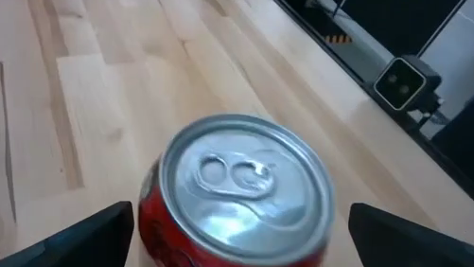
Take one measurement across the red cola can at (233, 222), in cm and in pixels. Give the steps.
Physical span ≈ 5.7 cm
Edges: (138, 222), (331, 222)
Span in the image = 331 - 138 = 193 px
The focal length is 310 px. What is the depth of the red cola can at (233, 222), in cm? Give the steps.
Distance from the camera = focal length · physical span / span in the image = 310 · 5.7 / 193 = 9.2 cm
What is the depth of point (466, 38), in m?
1.937
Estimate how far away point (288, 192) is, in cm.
9.1
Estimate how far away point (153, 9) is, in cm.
38.1
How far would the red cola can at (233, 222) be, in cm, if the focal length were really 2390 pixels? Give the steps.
Distance from the camera = focal length · physical span / span in the image = 2390 · 5.7 / 193 = 70.6 cm
